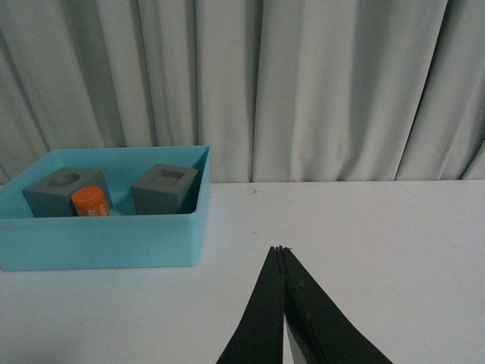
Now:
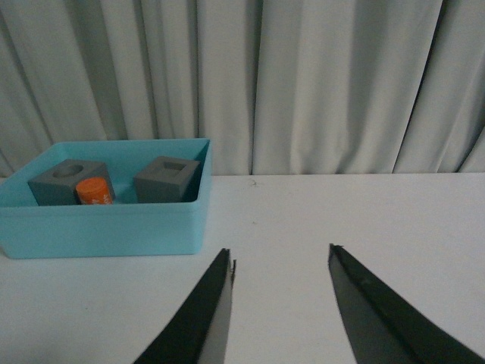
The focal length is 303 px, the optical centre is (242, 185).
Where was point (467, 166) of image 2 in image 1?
[469, 173]
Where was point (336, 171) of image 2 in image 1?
[337, 178]
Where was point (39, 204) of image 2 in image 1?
[34, 214]
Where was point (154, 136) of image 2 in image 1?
[153, 143]
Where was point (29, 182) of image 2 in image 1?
[24, 191]
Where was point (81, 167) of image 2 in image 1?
[77, 176]
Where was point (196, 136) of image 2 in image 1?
[195, 142]
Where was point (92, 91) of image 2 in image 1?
[89, 97]
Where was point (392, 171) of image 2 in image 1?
[395, 179]
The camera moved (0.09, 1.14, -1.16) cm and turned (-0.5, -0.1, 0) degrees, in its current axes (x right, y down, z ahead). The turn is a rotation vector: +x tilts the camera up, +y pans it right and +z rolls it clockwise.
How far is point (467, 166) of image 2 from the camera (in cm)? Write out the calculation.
In image 1: (469, 173)
Lens distortion: small
Without the rotation = (469, 173) rotated by (0.5, 0.1, 0) degrees = (470, 170)
Parallax in y = 170 − 166 = 4 px, too small to triangulate
Estimated depth ≈ 68.6 cm
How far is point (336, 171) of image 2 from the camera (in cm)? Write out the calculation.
In image 1: (337, 178)
Lens distortion: small
Without the rotation = (337, 178) rotated by (0.5, 0.1, 0) degrees = (338, 175)
Parallax in y = 175 − 171 = 4 px, too small to triangulate
Estimated depth ≈ 71.7 cm
